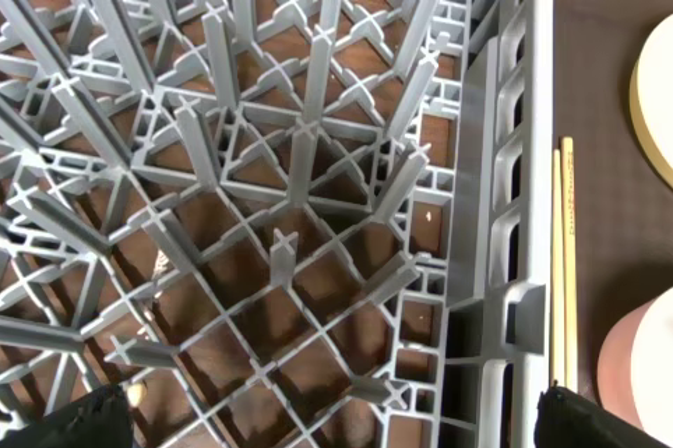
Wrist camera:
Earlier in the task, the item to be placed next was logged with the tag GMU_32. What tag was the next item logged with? GMU_32
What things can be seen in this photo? There is a grey plastic rack, some chopsticks, a rounded cream object, a rounded pink and white object, and dark gripper tips at the bottom edge.
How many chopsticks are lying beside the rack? Two chopsticks.
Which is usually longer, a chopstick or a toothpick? A chopstick.
Estimate how much forward motion is left before the fingertips draw even with the grey lattice dish rack @ column 231, row 251. Use inches. 7.0 inches in the pointing direction.
Which way is the chopsticks @ column 563, row 265, left or right of the gripper jaws? Going by the photo, right.
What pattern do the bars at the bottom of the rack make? They cross each other to make a lattice of open squares or diamonds.
